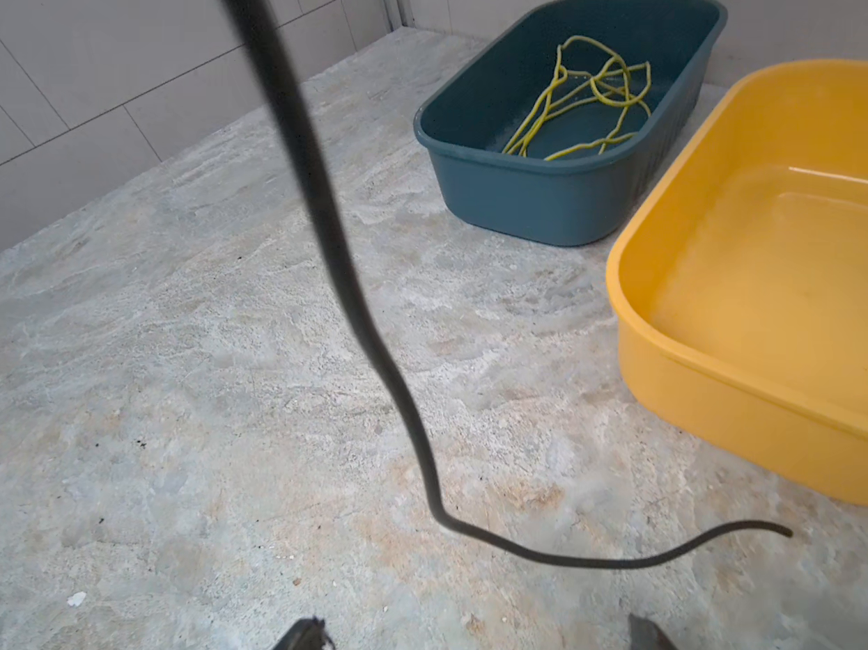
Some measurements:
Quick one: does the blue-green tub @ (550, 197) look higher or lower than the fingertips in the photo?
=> Higher
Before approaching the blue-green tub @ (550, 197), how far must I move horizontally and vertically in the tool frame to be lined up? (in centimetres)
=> Right: 5.2 cm, then up: 5.1 cm
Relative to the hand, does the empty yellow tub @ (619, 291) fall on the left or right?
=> Right
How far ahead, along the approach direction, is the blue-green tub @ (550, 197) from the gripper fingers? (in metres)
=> Around 0.242 m
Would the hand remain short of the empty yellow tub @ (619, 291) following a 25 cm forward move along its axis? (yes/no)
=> No
